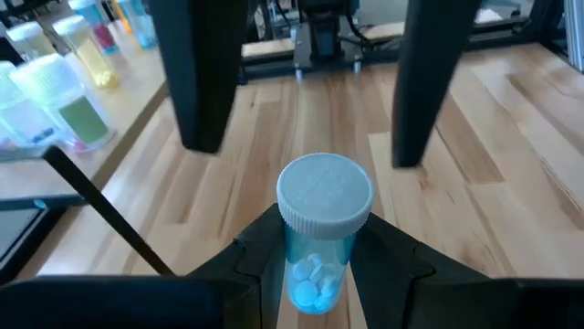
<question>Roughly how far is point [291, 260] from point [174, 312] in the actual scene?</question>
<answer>6.3 cm</answer>
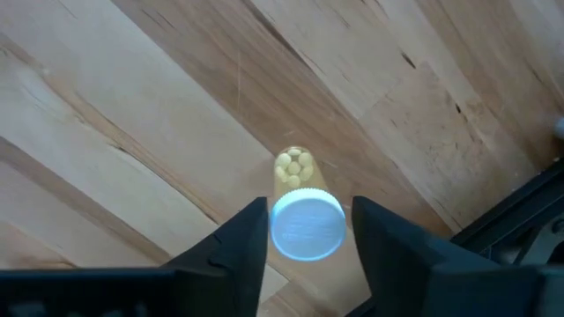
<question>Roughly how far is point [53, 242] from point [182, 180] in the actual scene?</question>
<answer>8.8 cm</answer>
